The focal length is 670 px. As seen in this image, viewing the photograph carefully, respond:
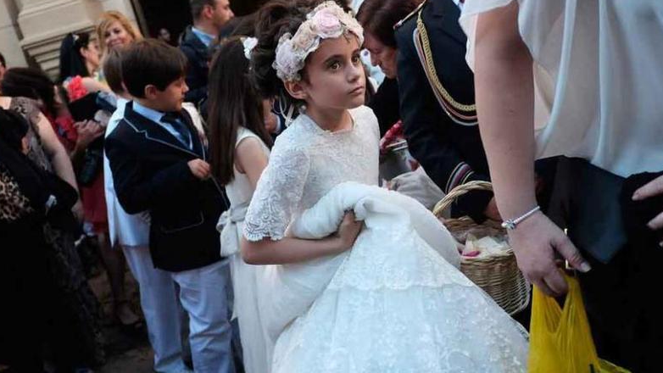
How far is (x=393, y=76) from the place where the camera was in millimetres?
2981

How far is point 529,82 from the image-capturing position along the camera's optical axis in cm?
128

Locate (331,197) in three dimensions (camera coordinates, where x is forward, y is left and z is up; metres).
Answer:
(2.05, 0.00, -0.03)

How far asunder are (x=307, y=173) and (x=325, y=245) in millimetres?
240

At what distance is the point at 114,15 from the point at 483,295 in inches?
171

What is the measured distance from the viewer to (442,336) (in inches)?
68.6

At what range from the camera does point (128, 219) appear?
3838 mm

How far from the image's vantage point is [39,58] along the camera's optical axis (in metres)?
7.26

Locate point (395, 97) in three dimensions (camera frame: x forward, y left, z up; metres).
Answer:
(3.16, -0.30, 0.42)

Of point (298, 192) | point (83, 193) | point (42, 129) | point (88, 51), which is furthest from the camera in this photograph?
point (88, 51)

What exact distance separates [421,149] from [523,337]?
686 mm

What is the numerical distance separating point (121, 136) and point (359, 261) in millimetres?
1844

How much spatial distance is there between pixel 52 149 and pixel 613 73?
3.66 m

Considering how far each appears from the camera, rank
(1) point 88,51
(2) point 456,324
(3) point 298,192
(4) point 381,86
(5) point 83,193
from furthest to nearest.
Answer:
(1) point 88,51
(5) point 83,193
(4) point 381,86
(3) point 298,192
(2) point 456,324

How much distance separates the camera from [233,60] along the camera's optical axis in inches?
113

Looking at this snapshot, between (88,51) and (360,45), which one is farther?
(88,51)

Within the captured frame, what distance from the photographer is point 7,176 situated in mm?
3515

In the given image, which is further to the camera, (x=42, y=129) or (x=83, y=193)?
(x=83, y=193)

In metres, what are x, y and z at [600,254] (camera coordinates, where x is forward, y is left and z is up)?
(1.24, -0.50, -0.13)

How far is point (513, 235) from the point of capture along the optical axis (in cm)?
133

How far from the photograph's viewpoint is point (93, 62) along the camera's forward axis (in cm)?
596

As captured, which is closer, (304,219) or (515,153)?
(515,153)

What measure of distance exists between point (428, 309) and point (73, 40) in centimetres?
517
